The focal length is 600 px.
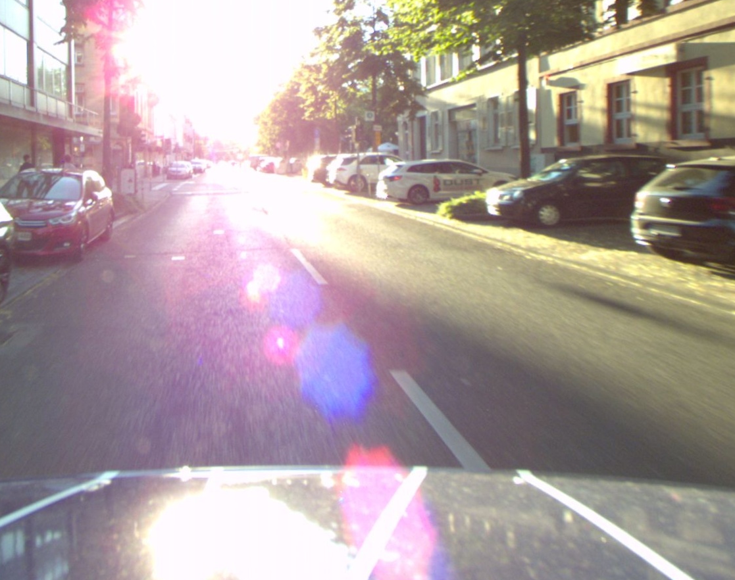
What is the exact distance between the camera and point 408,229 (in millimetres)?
14703

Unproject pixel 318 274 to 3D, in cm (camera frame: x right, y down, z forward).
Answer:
(-77, -22, 886)

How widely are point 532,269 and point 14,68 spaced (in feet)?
66.8

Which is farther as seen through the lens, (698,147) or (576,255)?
(698,147)

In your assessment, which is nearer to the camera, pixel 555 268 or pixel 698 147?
pixel 555 268

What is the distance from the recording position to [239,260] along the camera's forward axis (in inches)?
392

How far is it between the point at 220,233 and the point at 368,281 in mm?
6040

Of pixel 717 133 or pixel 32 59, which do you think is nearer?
pixel 717 133

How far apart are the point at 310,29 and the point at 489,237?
64.4 feet

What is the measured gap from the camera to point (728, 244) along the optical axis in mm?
8346

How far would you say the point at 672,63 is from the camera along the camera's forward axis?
1779 centimetres

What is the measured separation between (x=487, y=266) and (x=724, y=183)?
3088 mm

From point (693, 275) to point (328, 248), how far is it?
17.4 feet

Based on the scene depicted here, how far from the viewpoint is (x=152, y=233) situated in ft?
44.3

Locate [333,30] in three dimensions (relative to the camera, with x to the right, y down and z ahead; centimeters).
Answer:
(-162, -1241, 2773)

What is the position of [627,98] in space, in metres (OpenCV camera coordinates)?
(7.70, -6.02, 20.22)

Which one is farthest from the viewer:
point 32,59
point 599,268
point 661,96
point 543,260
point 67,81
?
point 67,81

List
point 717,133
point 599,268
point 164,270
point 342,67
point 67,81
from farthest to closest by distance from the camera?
point 342,67 > point 67,81 > point 717,133 > point 599,268 > point 164,270

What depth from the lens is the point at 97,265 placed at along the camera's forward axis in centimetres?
940

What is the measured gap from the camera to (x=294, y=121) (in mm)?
61917

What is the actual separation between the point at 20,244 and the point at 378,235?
7.71 metres

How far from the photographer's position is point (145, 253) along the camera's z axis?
10597 mm

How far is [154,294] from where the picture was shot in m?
7.46
